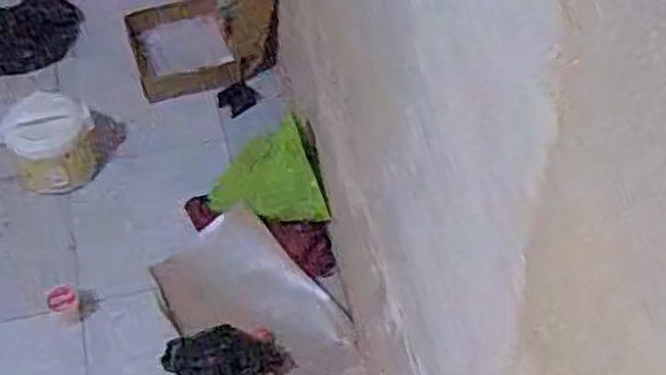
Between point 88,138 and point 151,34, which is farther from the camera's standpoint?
point 151,34

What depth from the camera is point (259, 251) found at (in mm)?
1820

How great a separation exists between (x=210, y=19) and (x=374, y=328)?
3.197 ft

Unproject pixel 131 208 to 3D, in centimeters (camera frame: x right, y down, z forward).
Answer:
(-49.1, 5.2, 195.2)

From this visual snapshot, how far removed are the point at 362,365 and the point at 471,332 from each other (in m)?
0.25

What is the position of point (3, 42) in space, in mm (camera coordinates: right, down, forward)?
(-999, -440, 2441)

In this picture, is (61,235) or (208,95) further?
(208,95)

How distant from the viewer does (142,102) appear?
89.02 inches

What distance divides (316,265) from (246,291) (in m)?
0.17

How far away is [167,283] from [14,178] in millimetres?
472

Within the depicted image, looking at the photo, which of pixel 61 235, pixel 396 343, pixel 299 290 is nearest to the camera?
pixel 396 343

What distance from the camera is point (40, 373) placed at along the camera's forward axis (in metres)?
1.76

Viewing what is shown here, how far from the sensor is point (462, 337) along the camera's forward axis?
1.57 meters

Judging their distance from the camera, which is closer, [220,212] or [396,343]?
[396,343]

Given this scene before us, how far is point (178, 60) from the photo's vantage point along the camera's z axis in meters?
2.29

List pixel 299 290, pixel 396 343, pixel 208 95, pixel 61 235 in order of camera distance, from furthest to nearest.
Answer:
pixel 208 95
pixel 61 235
pixel 299 290
pixel 396 343

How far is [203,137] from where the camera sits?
6.820ft

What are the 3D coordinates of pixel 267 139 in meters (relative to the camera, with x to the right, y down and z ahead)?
(-0.139, -0.101, 1.699)

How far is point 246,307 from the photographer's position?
1784 mm

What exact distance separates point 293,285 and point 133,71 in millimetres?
868

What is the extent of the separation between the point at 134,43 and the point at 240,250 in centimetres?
75.7

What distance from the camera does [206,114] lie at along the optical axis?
2.12 metres

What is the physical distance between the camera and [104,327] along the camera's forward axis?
1786 mm
